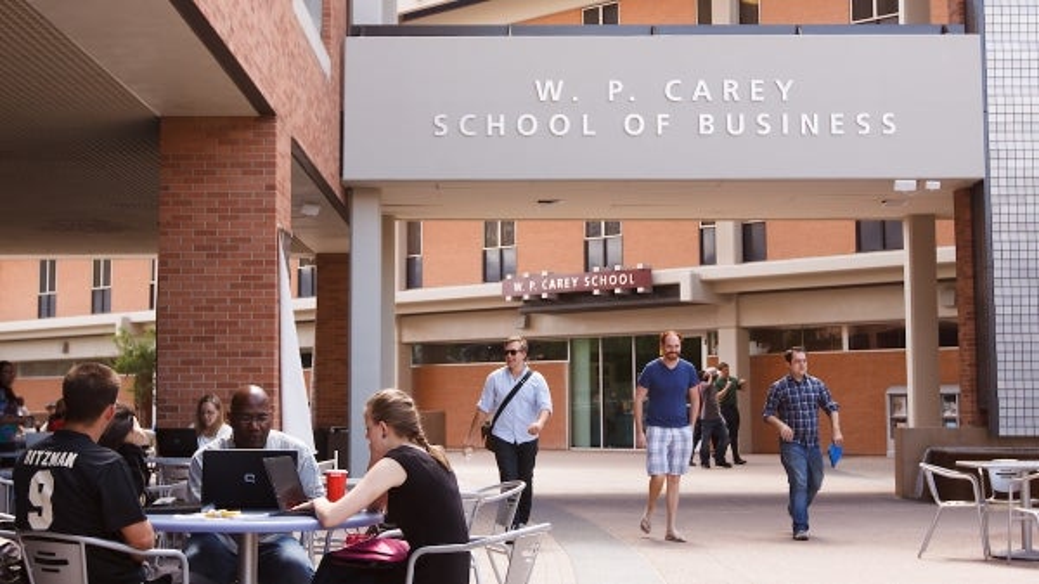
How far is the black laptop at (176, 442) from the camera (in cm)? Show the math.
Opposite edges: (155, 442), (197, 442)
True size ≈ 32.3 cm
Size in the image = 197 - 155 = 42 px
Focal length ≈ 1430 px
Depth = focal length * true size / size in the image = 1430 * 32.3 / 42 = 1099.7 cm
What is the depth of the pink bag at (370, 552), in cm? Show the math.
Opposite edges: (330, 552), (408, 552)
True size ≈ 31.9 cm
Size in the image = 408 - 330 = 78 px
Depth = focal length * true size / size in the image = 1430 * 31.9 / 78 = 584.8 cm
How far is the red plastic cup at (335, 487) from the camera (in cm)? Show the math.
Opposite edges: (334, 469), (334, 502)
True size ≈ 14.5 cm
Size in the image = 502 - 469 = 33 px
Depth = focal length * true size / size in the image = 1430 * 14.5 / 33 = 628.3 cm
